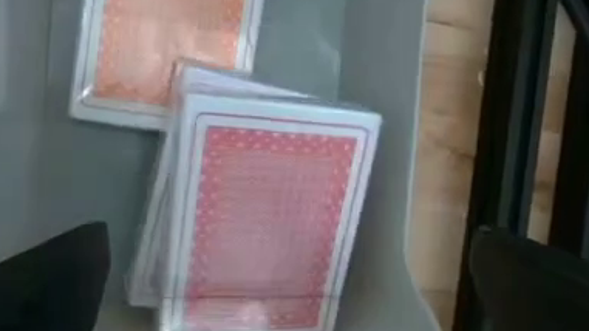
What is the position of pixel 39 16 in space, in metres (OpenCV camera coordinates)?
(-0.099, -0.058, 0.184)

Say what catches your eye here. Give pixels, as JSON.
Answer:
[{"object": "clear tray", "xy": [16, 110]}]

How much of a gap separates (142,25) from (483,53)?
0.550ft

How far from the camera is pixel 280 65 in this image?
0.684 ft

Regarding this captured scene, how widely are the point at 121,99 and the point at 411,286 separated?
12.2cm

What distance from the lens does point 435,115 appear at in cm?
25.0

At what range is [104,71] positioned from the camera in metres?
0.175

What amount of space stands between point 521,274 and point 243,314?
10.5cm

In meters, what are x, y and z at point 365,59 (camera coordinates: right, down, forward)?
(0.028, -0.042, 0.202)

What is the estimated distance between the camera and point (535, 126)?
0.828 feet

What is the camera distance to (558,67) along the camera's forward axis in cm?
27.1

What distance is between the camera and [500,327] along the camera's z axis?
101mm

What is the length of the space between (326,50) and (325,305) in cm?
10.3

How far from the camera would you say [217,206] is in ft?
0.553

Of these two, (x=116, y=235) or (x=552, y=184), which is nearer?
(x=116, y=235)

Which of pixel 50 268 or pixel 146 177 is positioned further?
pixel 146 177

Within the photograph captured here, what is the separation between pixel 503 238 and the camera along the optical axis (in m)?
0.101

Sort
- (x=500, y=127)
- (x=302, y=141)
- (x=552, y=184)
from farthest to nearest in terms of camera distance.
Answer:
(x=552, y=184), (x=500, y=127), (x=302, y=141)
